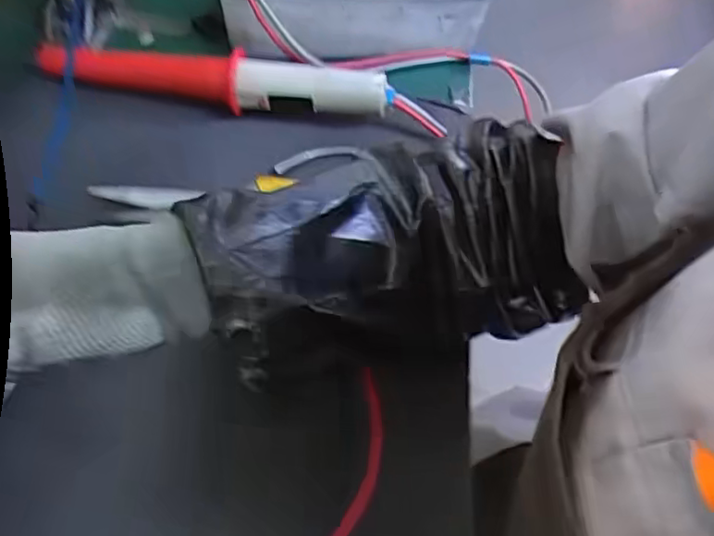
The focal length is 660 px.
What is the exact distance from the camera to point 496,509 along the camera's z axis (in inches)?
13.80

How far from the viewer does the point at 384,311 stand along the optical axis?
1.056ft

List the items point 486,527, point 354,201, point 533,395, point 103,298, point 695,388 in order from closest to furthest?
point 695,388 → point 103,298 → point 354,201 → point 486,527 → point 533,395

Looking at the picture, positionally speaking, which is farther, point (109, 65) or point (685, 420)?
point (109, 65)

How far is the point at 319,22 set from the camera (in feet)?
1.636

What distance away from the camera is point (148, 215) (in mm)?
421

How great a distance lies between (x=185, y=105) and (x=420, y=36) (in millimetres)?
197

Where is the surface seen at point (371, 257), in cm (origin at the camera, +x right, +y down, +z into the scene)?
(0.7, -0.5, 31.4)

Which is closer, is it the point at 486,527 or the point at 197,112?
the point at 486,527

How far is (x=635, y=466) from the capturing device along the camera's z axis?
0.189 meters

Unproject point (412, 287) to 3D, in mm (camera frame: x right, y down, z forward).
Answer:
(27, 10, 321)

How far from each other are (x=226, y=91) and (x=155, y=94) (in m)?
0.053

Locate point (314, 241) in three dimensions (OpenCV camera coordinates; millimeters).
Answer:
(-19, -12, 297)

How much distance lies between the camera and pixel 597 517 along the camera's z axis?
0.190m

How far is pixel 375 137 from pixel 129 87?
0.182 metres

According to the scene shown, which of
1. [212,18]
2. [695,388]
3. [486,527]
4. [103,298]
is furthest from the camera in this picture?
[212,18]

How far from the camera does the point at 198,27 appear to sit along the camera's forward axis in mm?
551

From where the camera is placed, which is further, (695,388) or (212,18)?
(212,18)

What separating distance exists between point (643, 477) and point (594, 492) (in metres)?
0.015

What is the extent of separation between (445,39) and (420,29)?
3.0cm

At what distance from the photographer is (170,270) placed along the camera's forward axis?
268 millimetres

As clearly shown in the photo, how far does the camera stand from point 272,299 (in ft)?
0.920

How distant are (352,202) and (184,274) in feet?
0.267
